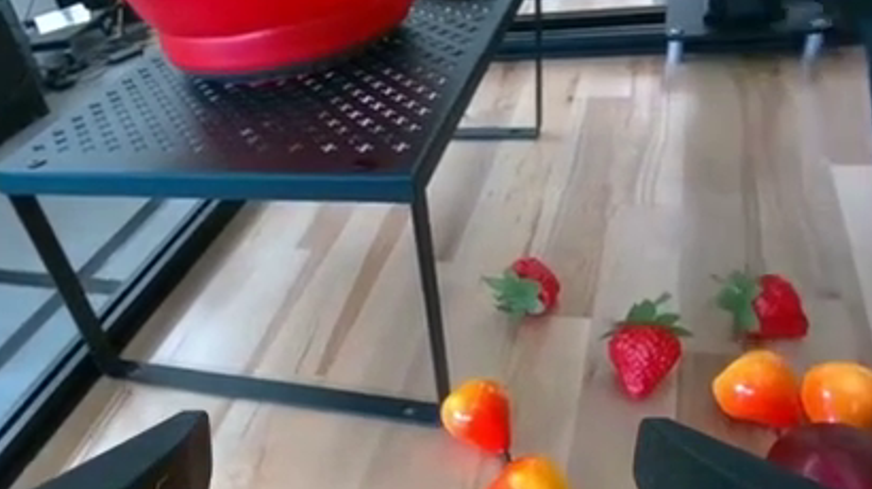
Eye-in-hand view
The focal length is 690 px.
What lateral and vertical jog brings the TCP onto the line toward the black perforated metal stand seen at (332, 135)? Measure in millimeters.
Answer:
left: 26 mm, then up: 37 mm
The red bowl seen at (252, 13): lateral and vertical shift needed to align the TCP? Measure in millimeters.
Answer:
left: 65 mm, then up: 89 mm
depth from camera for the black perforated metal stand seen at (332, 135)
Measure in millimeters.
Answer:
295 mm
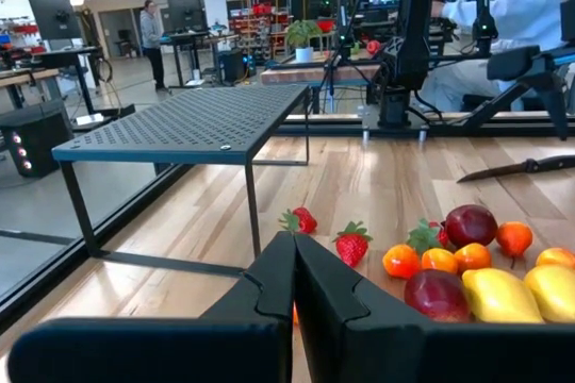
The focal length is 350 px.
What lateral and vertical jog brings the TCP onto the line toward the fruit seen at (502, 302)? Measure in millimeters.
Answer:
right: 175 mm, then down: 113 mm
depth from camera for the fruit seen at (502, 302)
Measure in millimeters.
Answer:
263 mm
